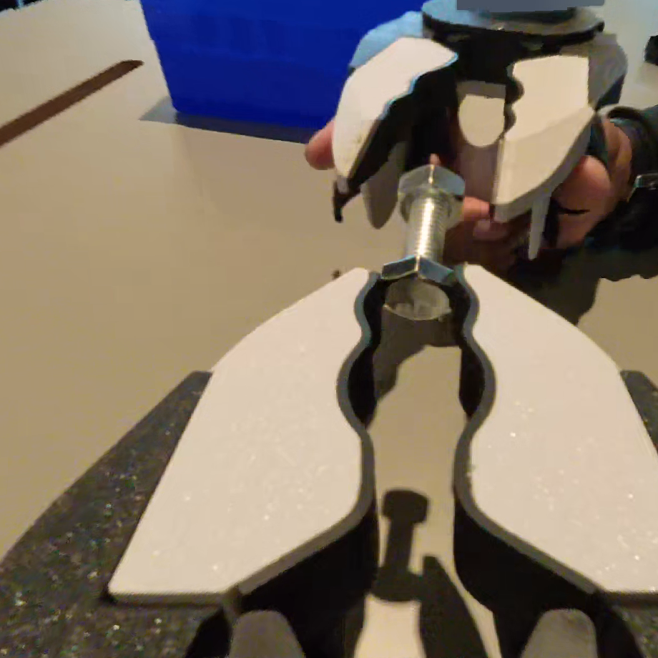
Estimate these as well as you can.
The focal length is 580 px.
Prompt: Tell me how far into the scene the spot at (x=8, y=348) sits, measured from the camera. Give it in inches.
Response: Approximately 10.7in.

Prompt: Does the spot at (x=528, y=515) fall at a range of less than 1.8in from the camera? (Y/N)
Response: N

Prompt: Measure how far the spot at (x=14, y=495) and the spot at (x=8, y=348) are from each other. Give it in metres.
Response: Approximately 0.078m.

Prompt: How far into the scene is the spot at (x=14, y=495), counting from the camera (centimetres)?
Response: About 21.9cm.

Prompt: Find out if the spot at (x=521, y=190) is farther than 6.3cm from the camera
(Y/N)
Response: Y

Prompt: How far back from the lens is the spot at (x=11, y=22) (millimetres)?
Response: That's 591mm.

